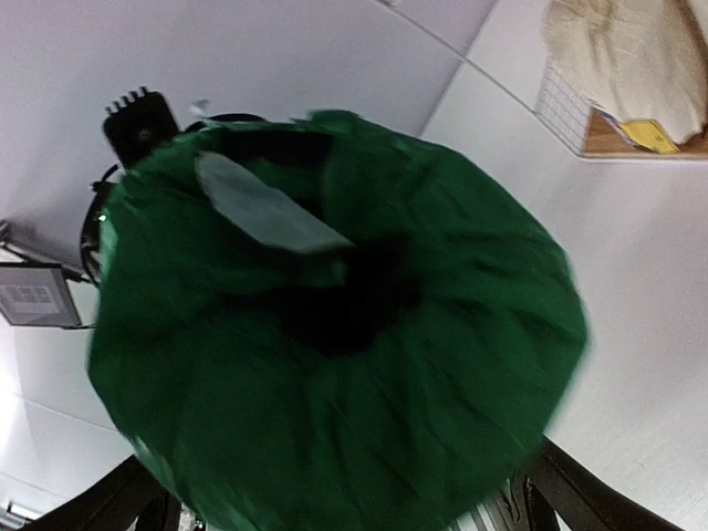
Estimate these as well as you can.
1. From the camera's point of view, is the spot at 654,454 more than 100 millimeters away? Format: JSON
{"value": true}
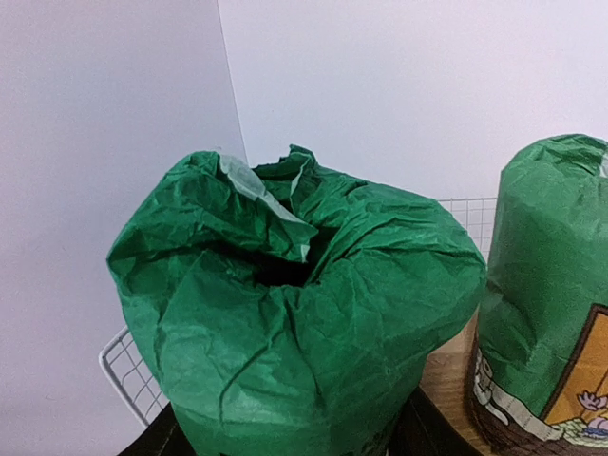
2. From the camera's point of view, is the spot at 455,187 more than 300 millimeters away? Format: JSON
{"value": true}
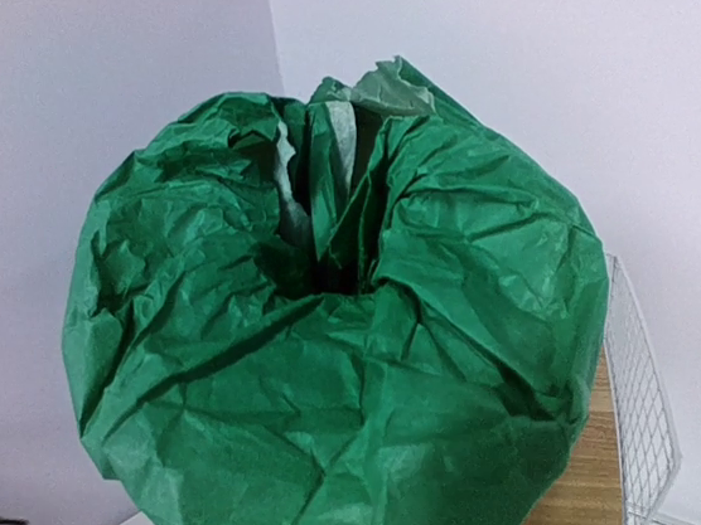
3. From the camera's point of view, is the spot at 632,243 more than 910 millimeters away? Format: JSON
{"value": false}
